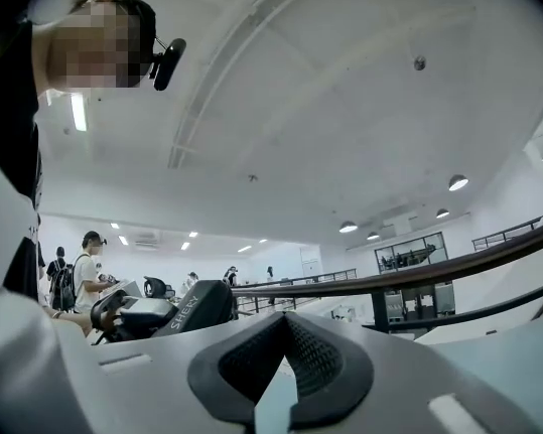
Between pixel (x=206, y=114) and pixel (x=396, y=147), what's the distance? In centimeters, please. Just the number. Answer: 386.5
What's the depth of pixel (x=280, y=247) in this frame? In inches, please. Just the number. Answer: 261.9
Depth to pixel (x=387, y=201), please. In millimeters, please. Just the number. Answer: 4478
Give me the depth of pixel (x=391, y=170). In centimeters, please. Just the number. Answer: 330.4
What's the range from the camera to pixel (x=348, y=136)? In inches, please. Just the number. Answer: 107.9
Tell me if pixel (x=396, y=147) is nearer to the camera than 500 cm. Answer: yes
